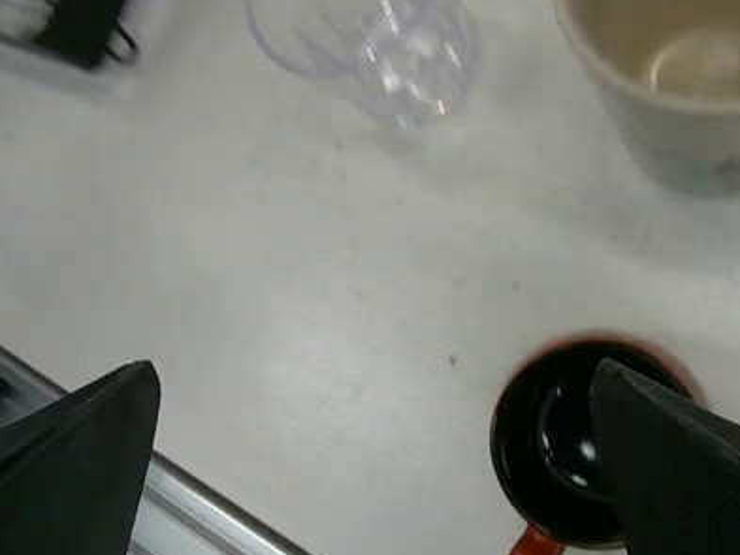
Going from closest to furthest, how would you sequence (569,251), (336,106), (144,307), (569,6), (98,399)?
1. (98,399)
2. (569,6)
3. (569,251)
4. (336,106)
5. (144,307)

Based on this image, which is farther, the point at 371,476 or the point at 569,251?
the point at 371,476

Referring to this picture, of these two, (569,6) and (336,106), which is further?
(336,106)

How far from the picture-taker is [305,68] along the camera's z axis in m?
0.387

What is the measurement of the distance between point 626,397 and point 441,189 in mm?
231

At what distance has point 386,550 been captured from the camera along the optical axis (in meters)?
0.338

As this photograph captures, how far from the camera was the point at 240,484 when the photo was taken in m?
0.371

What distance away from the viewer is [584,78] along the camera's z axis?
33.0 cm

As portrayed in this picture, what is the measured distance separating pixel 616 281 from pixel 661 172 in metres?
0.050

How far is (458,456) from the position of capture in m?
0.331

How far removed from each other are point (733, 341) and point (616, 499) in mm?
191

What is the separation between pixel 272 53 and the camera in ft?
1.271

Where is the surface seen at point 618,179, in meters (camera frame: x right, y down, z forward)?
(0.107, -0.042, 0.319)

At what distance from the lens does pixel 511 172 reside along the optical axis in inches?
13.29

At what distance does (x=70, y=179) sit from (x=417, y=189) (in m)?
0.220

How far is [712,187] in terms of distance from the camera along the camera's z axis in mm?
303

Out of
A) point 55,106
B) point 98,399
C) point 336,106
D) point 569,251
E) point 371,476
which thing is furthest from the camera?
point 55,106

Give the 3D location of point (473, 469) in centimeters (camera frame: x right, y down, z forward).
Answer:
(4.6, 8.5, 32.7)

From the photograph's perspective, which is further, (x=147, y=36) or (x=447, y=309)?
(x=147, y=36)

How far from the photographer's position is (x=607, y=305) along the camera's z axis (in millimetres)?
314

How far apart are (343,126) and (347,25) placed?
0.179ft

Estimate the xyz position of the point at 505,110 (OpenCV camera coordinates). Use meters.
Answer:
(0.063, -0.078, 0.342)

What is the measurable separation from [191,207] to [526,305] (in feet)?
0.626
